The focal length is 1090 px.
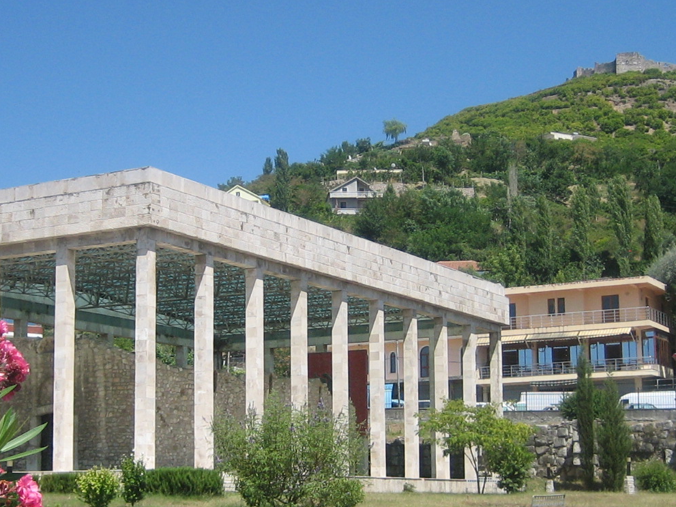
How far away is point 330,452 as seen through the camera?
16545 millimetres

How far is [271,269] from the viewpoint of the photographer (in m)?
35.8

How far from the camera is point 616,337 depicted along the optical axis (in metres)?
63.6

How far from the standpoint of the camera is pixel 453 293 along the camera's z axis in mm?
46511

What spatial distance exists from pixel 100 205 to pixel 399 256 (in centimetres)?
1520

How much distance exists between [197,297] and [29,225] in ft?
17.5

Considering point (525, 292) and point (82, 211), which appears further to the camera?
point (525, 292)

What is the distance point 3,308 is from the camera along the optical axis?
124 feet

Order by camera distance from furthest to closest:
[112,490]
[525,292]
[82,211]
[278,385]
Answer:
[525,292] → [278,385] → [82,211] → [112,490]

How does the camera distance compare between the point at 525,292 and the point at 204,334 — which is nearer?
the point at 204,334

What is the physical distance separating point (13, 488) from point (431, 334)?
1811 inches

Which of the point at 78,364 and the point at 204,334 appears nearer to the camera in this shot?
the point at 204,334

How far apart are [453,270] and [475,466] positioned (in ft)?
33.8

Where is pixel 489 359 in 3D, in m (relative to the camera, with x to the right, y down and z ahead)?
(7.43, 5.23, 54.34)

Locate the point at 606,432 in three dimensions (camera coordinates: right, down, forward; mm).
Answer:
(9302, 6220, 38491)

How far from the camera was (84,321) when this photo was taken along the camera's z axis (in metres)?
43.0

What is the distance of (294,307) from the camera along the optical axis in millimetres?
36631

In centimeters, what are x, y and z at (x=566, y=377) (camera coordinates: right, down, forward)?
(1291, 706, 6281)

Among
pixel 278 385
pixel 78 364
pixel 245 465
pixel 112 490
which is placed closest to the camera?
pixel 245 465

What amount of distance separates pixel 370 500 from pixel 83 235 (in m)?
11.1

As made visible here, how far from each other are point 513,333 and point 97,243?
1574 inches

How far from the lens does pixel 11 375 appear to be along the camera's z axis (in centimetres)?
482

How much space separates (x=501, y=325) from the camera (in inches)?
1990
